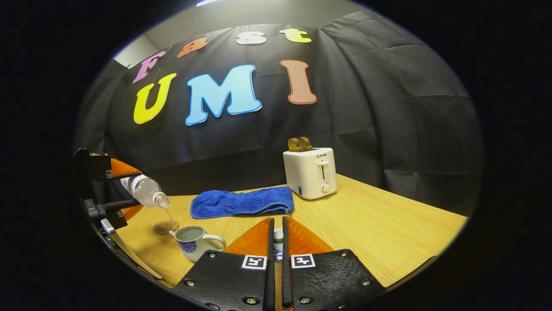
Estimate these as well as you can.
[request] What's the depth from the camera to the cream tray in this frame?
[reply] I can't tell, because I don't see any cream tray.
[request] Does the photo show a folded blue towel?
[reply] yes
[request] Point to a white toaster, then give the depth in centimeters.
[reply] column 309, row 172, 39.7 cm
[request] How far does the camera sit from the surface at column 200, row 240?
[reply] 15.8 cm
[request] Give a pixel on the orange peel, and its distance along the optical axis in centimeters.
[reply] This photo doesn't show any orange peel.
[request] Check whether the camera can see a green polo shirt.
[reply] no
